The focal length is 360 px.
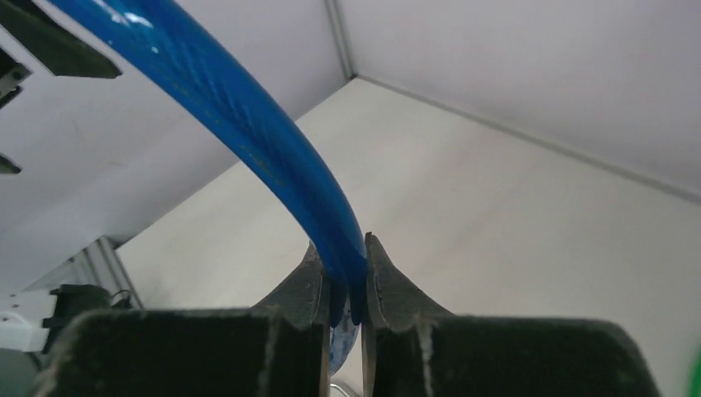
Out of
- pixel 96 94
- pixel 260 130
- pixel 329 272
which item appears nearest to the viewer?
pixel 260 130

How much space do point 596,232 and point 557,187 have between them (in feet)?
0.328

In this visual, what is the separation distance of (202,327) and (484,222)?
0.593 metres

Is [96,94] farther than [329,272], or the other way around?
[96,94]

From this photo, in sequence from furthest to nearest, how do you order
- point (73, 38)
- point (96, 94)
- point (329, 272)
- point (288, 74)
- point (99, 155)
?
point (288, 74), point (99, 155), point (96, 94), point (73, 38), point (329, 272)

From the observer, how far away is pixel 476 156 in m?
0.678

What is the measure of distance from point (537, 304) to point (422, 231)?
198 mm

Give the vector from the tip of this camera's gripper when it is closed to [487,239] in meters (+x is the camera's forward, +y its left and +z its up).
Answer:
(0.411, -0.212, -0.047)

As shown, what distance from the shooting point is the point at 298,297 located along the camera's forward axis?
0.268 feet

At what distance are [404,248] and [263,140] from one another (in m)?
0.529

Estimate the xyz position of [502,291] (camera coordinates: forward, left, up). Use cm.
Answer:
(50.0, -20.9, -13.1)

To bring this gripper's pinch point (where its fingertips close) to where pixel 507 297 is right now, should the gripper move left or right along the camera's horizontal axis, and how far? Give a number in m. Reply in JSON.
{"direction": "right", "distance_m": 0.215}

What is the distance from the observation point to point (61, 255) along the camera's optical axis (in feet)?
2.405

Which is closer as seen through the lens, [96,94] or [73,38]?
[73,38]

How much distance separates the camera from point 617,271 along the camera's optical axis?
1.586ft

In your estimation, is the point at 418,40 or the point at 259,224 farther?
the point at 418,40

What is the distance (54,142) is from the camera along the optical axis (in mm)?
636

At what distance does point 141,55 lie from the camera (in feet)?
0.200

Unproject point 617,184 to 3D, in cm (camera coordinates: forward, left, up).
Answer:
(57.3, -42.9, 2.3)

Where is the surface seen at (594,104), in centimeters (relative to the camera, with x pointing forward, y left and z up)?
(56.6, -38.7, 15.1)

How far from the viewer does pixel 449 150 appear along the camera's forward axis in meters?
0.708

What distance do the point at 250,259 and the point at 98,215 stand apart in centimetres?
37.6

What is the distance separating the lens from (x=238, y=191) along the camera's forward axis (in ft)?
2.515

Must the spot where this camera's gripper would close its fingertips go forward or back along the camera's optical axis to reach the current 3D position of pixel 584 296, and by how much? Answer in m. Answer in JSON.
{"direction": "forward", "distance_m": 0.322}

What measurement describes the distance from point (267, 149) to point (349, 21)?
90.6cm

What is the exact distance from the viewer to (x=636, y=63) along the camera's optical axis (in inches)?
19.19

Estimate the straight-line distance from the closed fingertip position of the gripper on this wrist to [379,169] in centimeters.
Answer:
57.2
